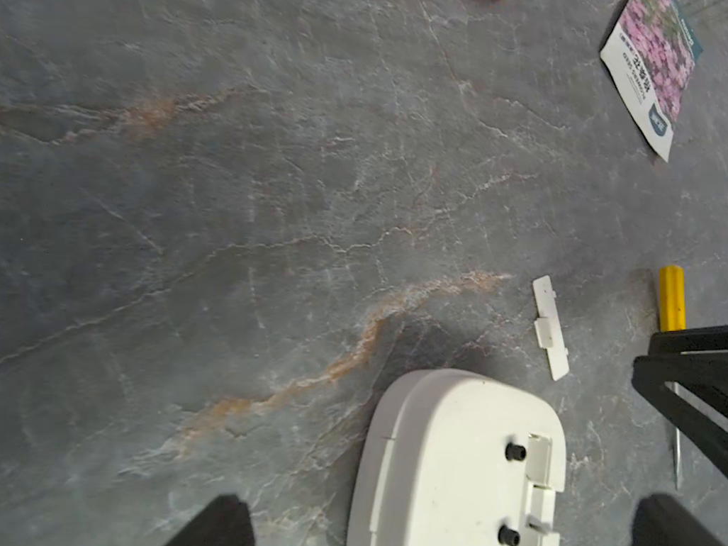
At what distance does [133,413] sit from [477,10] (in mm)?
255

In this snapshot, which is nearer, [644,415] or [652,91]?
[644,415]

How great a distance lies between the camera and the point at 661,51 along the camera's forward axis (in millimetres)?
382

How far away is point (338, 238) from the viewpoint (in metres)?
0.207

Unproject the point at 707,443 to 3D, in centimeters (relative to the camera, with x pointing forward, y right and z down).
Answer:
(17.3, 13.6, 6.3)

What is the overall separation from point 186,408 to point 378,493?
74 millimetres

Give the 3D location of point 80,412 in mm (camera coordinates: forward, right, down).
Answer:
(158, -82, 38)

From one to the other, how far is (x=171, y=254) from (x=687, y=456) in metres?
0.399

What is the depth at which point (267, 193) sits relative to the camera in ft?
0.632

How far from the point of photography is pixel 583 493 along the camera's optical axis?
0.918ft

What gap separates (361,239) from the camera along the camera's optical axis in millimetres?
214

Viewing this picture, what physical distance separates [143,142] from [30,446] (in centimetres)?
9.1

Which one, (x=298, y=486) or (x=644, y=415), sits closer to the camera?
(x=298, y=486)

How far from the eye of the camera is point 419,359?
0.224m

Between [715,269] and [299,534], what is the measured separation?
1.460 ft

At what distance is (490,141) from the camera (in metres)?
0.264

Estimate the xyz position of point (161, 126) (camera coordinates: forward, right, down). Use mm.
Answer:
(175, -68, -48)

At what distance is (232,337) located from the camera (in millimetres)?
182

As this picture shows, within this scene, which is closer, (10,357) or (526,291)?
(10,357)

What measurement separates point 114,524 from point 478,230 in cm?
18.9

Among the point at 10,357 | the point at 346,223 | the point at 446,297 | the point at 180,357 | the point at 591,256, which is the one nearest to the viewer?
the point at 10,357

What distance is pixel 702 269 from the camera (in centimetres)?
40.7

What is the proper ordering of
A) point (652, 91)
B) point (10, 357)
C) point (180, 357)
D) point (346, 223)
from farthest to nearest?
point (652, 91) → point (346, 223) → point (180, 357) → point (10, 357)
